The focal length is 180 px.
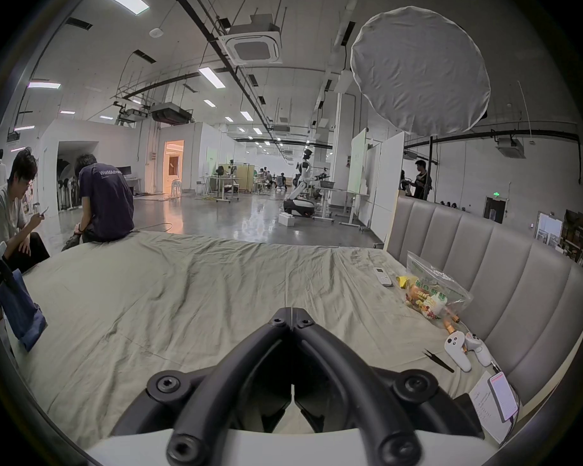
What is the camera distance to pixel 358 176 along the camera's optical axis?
11.972 ft

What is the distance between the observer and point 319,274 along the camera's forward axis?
711 millimetres

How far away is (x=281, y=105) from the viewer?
6.37 meters

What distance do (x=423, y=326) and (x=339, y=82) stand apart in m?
4.96

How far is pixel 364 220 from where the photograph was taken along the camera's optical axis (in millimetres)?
3734

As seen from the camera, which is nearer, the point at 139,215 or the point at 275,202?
the point at 139,215

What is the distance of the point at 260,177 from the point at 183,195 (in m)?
3.04

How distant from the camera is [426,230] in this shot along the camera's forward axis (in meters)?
0.66

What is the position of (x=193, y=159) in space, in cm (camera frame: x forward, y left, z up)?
(591.2, 377.7, 284.5)

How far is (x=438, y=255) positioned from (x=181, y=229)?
320.6cm

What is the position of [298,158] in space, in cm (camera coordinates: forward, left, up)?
(664.2, -25.0, 291.1)

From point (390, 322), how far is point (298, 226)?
2964 millimetres

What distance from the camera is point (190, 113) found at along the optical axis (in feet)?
17.81

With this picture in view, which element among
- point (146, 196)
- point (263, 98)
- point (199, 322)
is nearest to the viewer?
point (199, 322)

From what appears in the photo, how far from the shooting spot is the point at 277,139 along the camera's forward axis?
6.63 metres

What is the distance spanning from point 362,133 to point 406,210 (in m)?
3.44

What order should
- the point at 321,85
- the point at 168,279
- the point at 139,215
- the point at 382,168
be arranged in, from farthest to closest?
1. the point at 321,85
2. the point at 139,215
3. the point at 382,168
4. the point at 168,279

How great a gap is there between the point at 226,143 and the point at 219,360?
26.107ft

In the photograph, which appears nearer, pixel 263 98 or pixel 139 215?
pixel 139 215

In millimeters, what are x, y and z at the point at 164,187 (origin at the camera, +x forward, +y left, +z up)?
(5924, 5125, 1834)

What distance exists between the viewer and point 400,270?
0.76m

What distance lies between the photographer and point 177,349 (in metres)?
0.30

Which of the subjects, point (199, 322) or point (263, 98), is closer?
point (199, 322)
